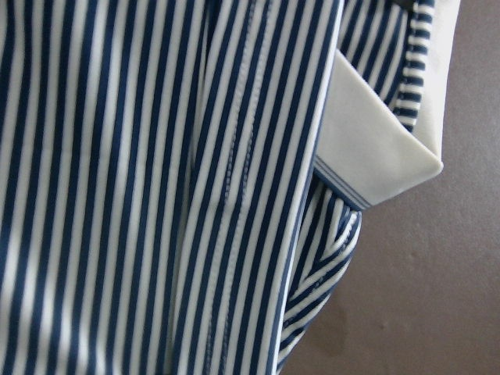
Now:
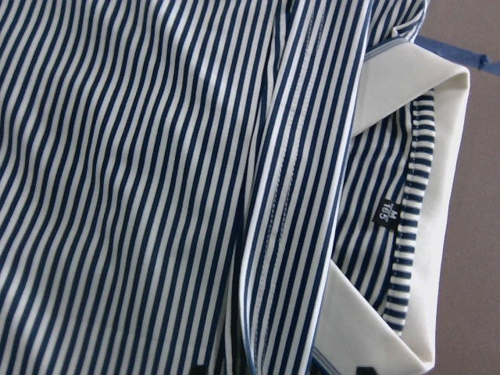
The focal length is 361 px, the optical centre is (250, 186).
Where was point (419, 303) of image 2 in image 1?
[431, 100]
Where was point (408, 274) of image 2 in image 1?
[423, 65]
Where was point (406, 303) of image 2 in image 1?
[419, 99]
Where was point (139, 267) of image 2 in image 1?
[67, 45]
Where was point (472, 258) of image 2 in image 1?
[476, 57]
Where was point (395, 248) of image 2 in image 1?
[410, 33]
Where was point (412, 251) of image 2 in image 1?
[428, 36]
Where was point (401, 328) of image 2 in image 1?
[411, 128]
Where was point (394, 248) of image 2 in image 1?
[409, 32]
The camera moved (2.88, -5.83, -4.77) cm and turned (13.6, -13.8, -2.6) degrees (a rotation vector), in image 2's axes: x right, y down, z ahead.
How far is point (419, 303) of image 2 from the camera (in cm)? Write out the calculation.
In image 1: (431, 100)
Lens distortion: small
With the camera's turn undone = (431, 100) rotated by (-13.6, 13.8, 2.6) degrees = (553, 192)
Parallax in x = 553 − 419 = 134 px
Pixels from centre = 553 − 250 = 303 px
Depth = (focal length × move right − pixels from centre × move ahead) ÷ parallax = (361 × 2.88 − 303 × (-4.77)) ÷ 134 = (1039.68 − (-1445.31)) ÷ 134 = 2484.99 ÷ 134 = 18.5 cm
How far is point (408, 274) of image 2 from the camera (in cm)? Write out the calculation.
In image 1: (423, 65)
Lens distortion: small
With the camera's turn undone = (423, 65) rotated by (-13.6, 13.8, 2.6) degrees = (538, 154)
Parallax in x = 538 − 408 = 130 px
Pixels from centre = 538 − 250 = 288 px
Depth = (focal length × move right − pixels from centre × move ahead) ÷ parallax = (361 × 2.88 − 288 × (-4.77)) ÷ 130 = (1039.68 − (-1373.76)) ÷ 130 = 2413.44 ÷ 130 = 18.6 cm
